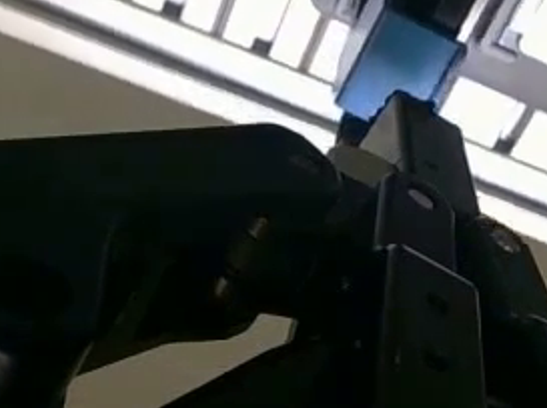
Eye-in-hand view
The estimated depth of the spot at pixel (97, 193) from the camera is 3.6 in.
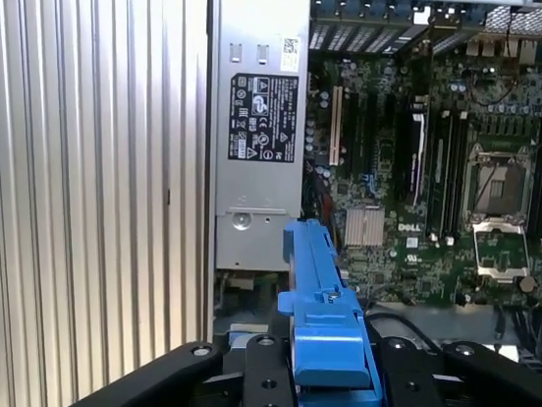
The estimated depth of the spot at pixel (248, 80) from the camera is 11.5 in.
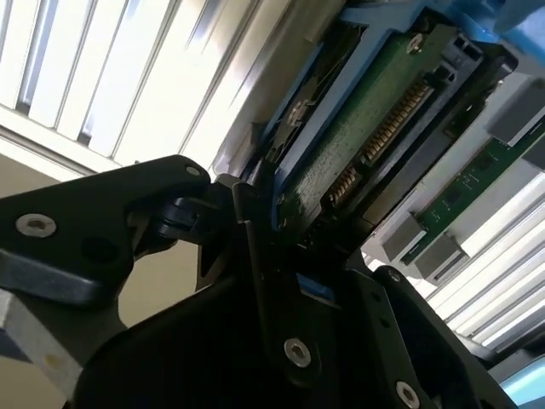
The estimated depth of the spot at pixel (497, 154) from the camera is 8.6 in.
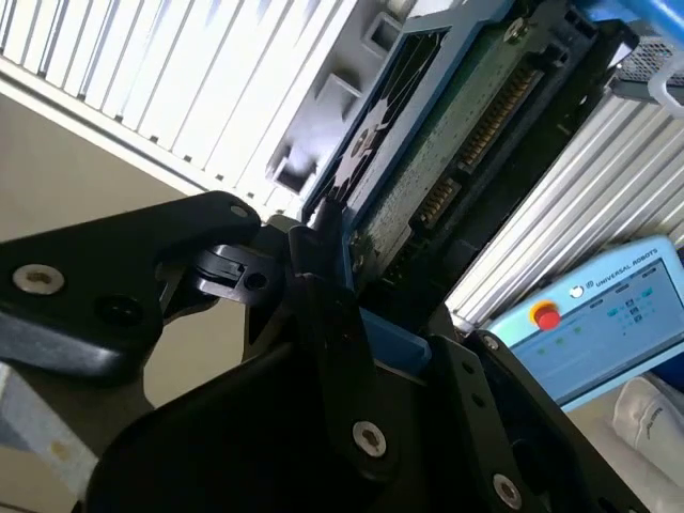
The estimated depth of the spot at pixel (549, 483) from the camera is 3.6 in.
